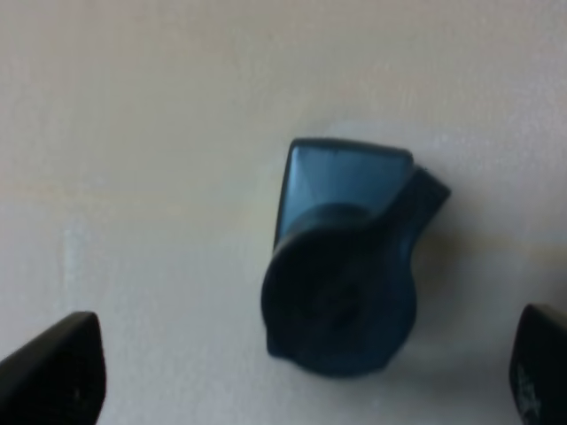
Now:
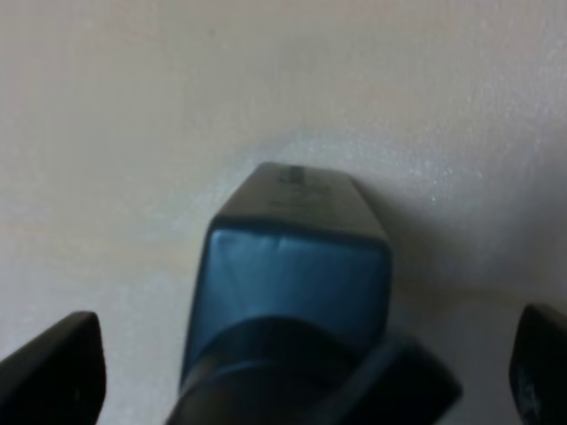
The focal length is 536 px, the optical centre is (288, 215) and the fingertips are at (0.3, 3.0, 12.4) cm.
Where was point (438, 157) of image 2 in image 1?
[452, 131]
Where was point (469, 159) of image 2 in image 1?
[478, 132]
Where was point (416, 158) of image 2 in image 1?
[435, 133]
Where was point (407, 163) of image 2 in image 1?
[427, 137]
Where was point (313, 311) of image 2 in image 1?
[362, 198]
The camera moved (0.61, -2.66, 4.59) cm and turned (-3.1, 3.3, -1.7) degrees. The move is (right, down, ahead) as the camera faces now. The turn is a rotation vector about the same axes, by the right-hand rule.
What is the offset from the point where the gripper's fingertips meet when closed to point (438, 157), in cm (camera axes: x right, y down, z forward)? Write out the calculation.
In image 1: (452, 131)
Lens distortion: small
Corrected for the turn = (452, 131) rotated by (3.1, -3.3, 1.7) degrees = (423, 107)
Disparity in y = 107 - 157 = -50 px
Pixels from centre = 107 - 215 = -108 px
Depth = (focal length * move down - pixels from centre * move ahead) / disparity = (536 * (-2.66) - (-108) * 4.59) / (-50) = (-1425.76 - (-495.72)) / (-50) = -930.04 / (-50) = 18.6 cm
Right of the camera = (x - centre x) * depth / focal length = (438 - 288) * 18.6 / 536 = 5.2 cm
Down from the camera = (y - centre y) * depth / focal length = (157 - 215) * 18.6 / 536 = -2.0 cm
Offset = (right, down, depth) - fingertips = (5.2, -2.0, 18.6) - (0.3, 3.0, 12.4) = (4.9, -5.0, 6.2) cm
If I closed now, would that point be between the fingertips? no
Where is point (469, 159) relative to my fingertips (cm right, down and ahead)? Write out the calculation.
In image 1: (478, 132)
Lens distortion: small
Corrected for the turn = (478, 132) rotated by (3.1, -3.3, 1.7) degrees = (448, 109)
Disparity in y = 109 - 159 = -50 px
Pixels from centre = 109 - 215 = -106 px
Depth = (focal length * move down - pixels from centre * move ahead) / disparity = (536 * (-2.66) - (-106) * 4.59) / (-50) = (-1425.76 - (-486.54)) / (-50) = -939.22 / (-50) = 18.8 cm
Right of the camera = (x - centre x) * depth / focal length = (469 - 288) * 18.8 / 536 = 6.3 cm
Down from the camera = (y - centre y) * depth / focal length = (159 - 215) * 18.8 / 536 = -2.0 cm
Offset = (right, down, depth) - fingertips = (6.3, -2.0, 18.8) - (0.3, 3.0, 12.4) = (6.0, -5.0, 6.4) cm
If I closed now, would that point be between the fingertips? no
